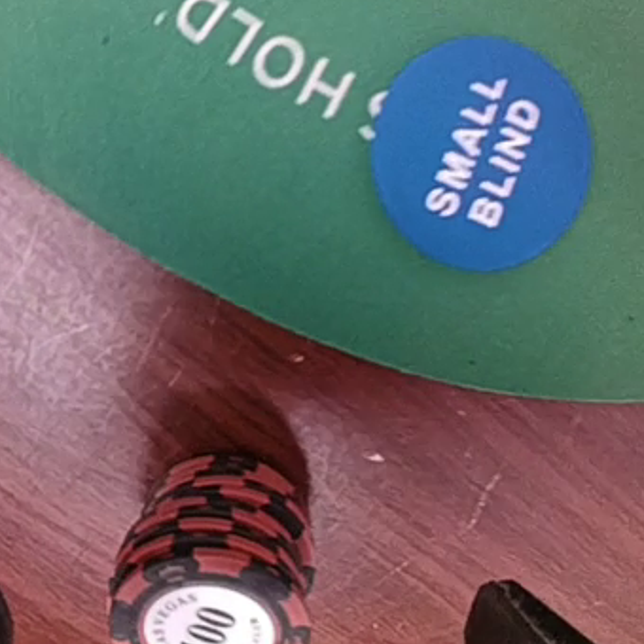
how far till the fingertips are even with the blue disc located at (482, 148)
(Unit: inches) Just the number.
2.4
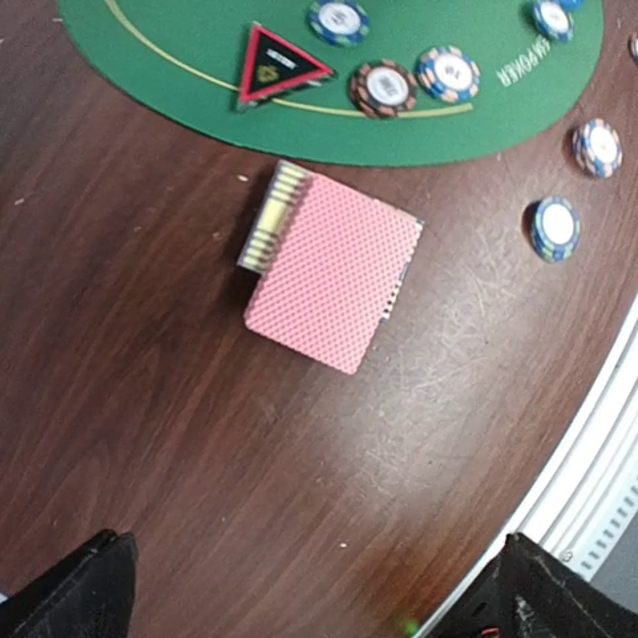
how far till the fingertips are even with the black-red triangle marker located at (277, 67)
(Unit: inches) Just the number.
9.0
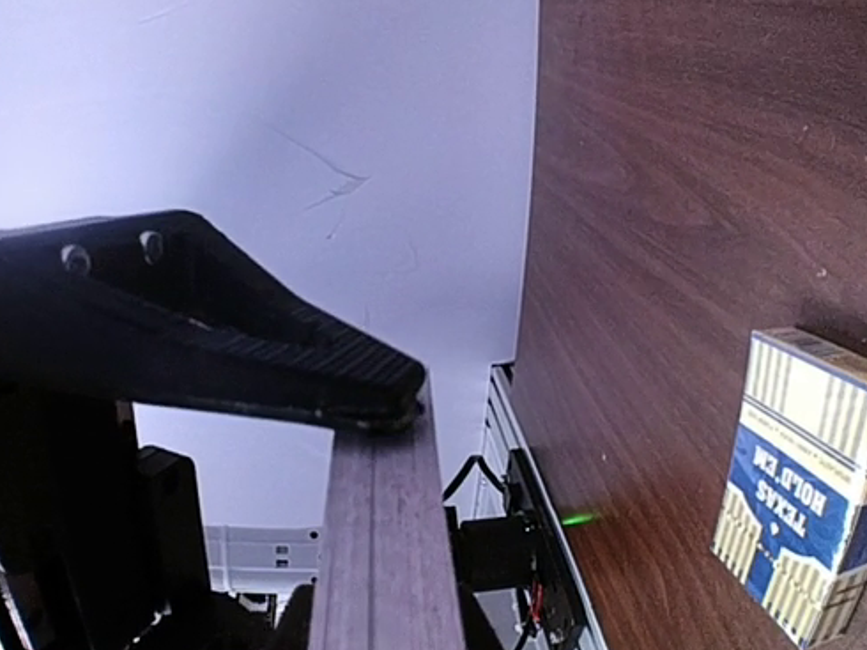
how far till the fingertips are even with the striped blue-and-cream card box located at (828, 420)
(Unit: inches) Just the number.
1.9
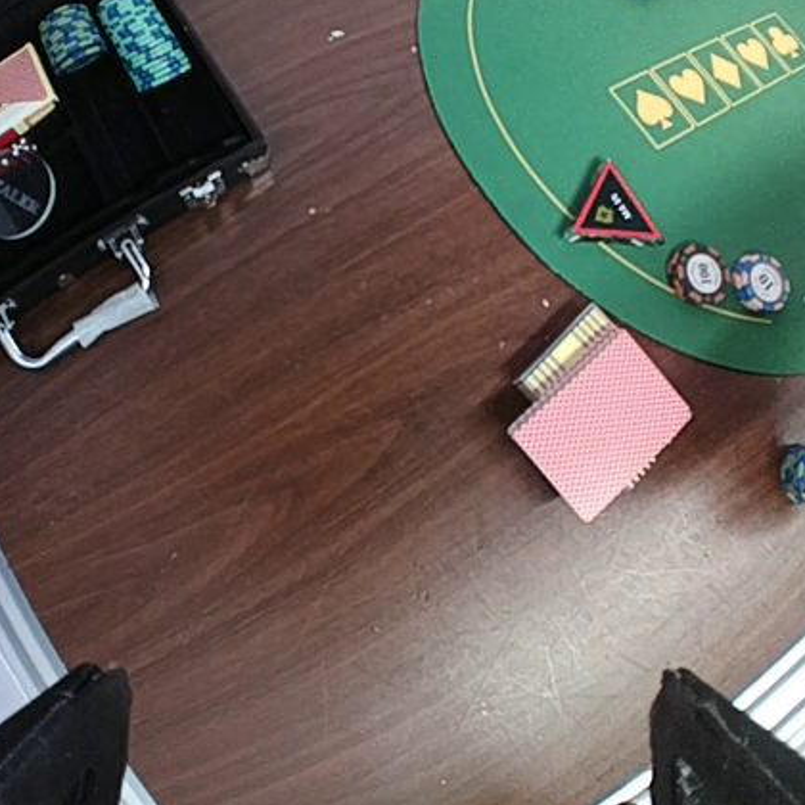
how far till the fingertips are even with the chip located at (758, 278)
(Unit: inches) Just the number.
12.2
